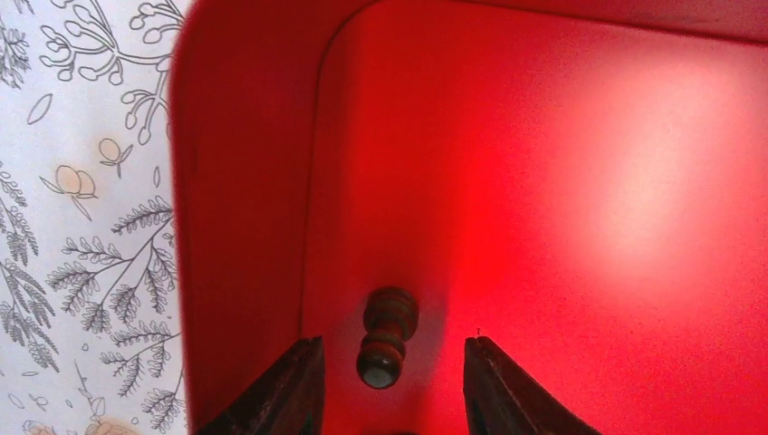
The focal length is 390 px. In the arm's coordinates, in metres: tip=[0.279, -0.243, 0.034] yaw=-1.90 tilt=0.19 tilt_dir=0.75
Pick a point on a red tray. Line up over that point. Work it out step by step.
Red tray: at (497, 158)
Going straight down, the gripper lands at: (393, 358)
Offset right in the image ≈ 0.024 m
Offset up in the image ≈ 0.045 m
Image right, in the arm's axes = (cos(yaw), sin(yaw)) = (cos(-1.90), sin(-1.90)) = (-0.323, -0.946)
Image up, in the arm's axes = (-sin(yaw), cos(yaw)) = (0.946, -0.323)
Move = offset right × image right + offset up × image up = 0.024 × (-0.323, -0.946) + 0.045 × (0.946, -0.323) = (0.035, -0.037) m
Goal = tip + move = (0.279, -0.243) + (0.035, -0.037) = (0.314, -0.280) m
Length of the move = √(0.035² + (-0.037)²) = 0.051 m
Lined up to begin with (within 0.02 m)? 0.051 ≥ 0.02, so no
